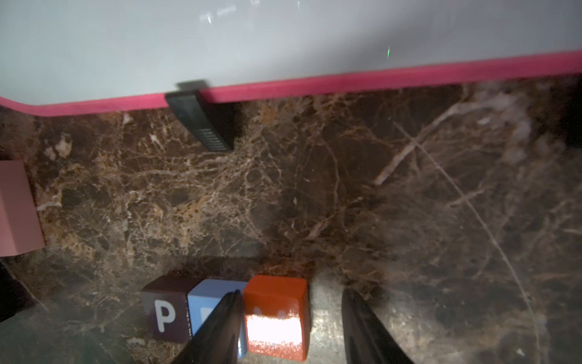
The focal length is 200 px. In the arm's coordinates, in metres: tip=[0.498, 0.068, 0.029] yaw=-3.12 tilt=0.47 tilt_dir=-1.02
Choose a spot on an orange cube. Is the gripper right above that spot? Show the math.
Orange cube: pixel (276, 315)
Going straight down, the gripper lands at: (289, 303)
Offset right in the image: about -0.005 m
Offset up in the image: about -0.005 m
Image right, in the arm's axes = (cos(yaw), sin(yaw)) = (cos(-3.12), sin(-3.12)) = (-1.000, -0.022)
Image up, in the arm's axes = (-sin(yaw), cos(yaw)) = (0.022, -1.000)
Move = offset right * image right + offset up * image up = -0.005 * (-1.000, -0.022) + (-0.005) * (0.022, -1.000) = (0.005, 0.005) m
New position = tip + move = (0.498, 0.068) + (0.005, 0.005) = (0.503, 0.073) m
Length of the move = sqrt(0.005^2 + 0.005^2) = 0.007 m
Lined up (within 0.02 m)? 0.007 < 0.02, so yes
